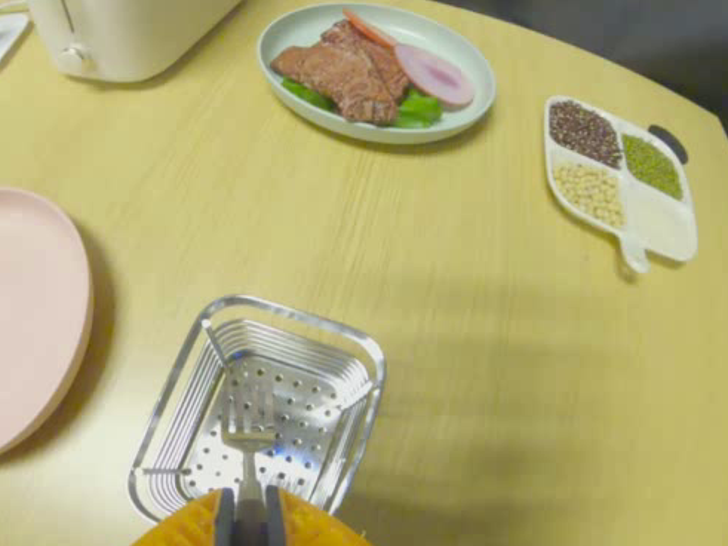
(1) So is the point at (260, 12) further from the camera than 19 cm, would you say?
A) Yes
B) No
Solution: A)
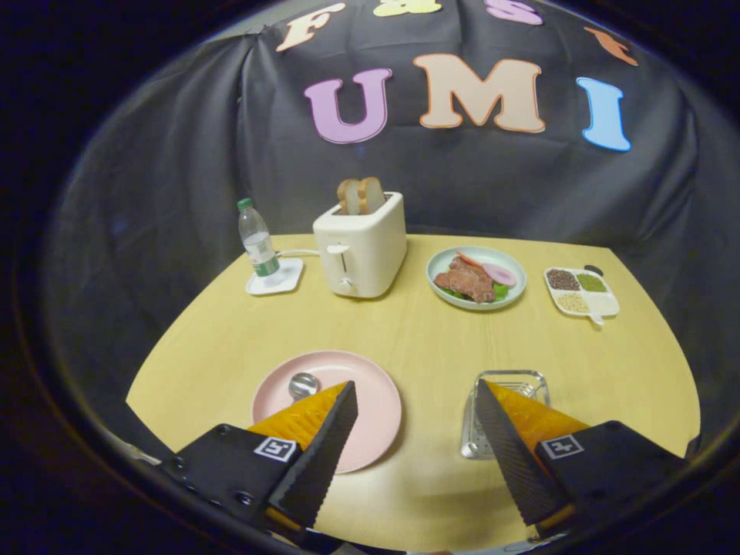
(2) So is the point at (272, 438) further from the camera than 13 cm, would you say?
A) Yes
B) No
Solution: B)
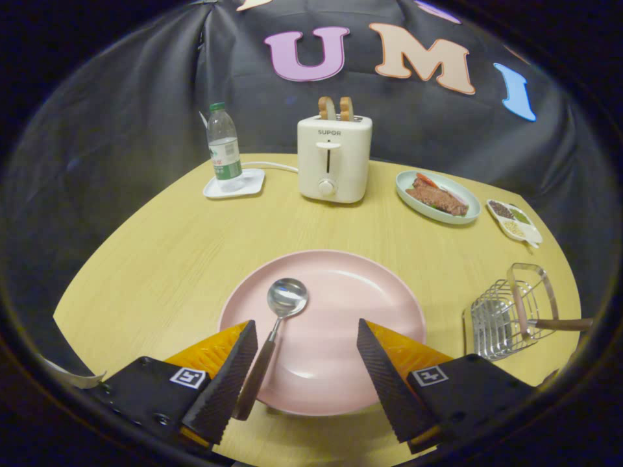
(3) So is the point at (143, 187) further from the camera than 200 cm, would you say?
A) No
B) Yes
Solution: A)
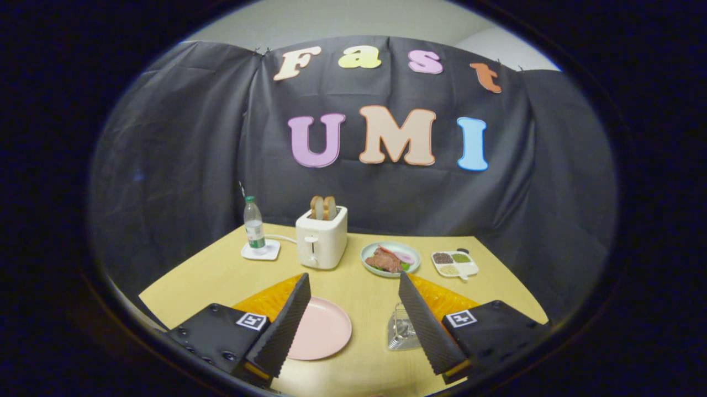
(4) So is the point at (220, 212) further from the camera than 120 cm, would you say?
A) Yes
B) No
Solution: B)
